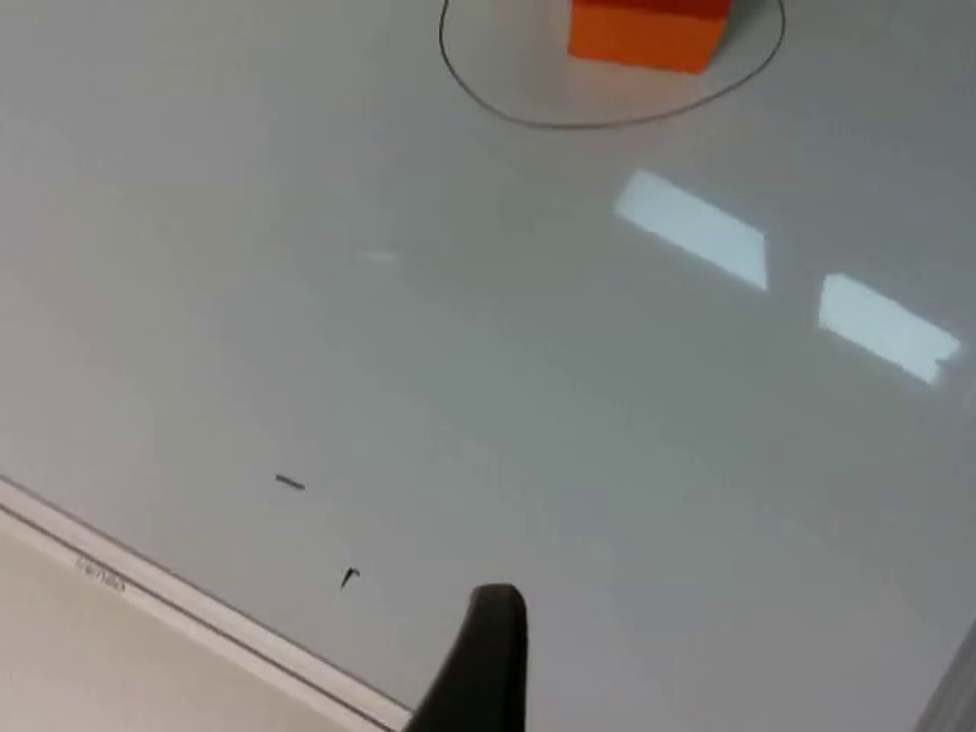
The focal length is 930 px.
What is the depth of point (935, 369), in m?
0.34
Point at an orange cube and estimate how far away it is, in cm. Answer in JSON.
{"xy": [647, 31], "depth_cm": 33.9}
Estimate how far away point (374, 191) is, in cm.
36.7
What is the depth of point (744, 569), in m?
0.35
